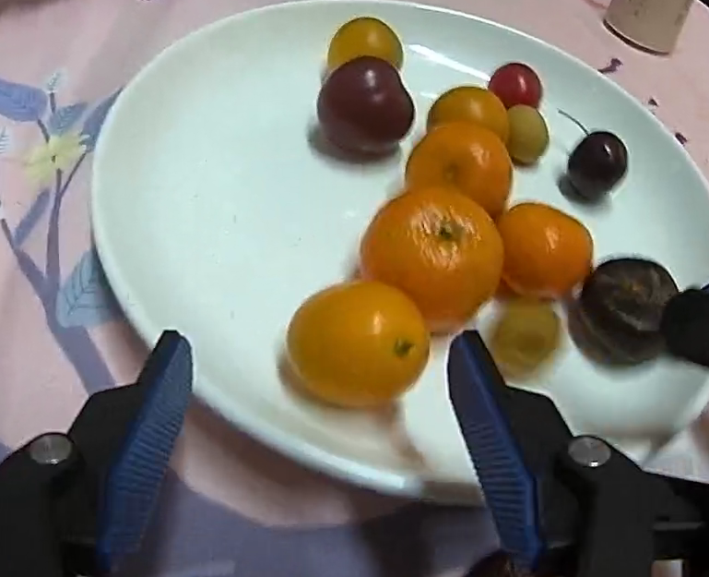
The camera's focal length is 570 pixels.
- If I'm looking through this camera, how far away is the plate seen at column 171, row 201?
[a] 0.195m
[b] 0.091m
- a
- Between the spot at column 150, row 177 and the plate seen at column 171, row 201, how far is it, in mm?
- 11mm
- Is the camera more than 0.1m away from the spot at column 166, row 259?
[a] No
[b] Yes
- b
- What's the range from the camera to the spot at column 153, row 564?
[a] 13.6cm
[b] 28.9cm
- a
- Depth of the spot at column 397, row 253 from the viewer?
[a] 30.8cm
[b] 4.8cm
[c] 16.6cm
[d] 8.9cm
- c
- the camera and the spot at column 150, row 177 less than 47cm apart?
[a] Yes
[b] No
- a
